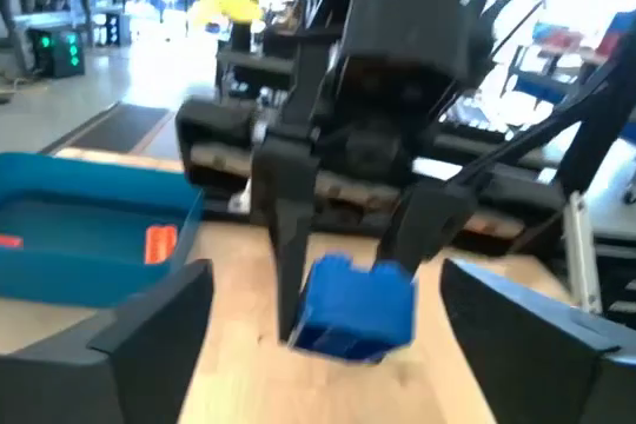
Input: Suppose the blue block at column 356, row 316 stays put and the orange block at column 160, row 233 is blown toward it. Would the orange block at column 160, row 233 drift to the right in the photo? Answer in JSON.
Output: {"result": "yes"}
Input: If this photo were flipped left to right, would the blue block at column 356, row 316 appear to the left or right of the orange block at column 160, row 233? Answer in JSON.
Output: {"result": "left"}
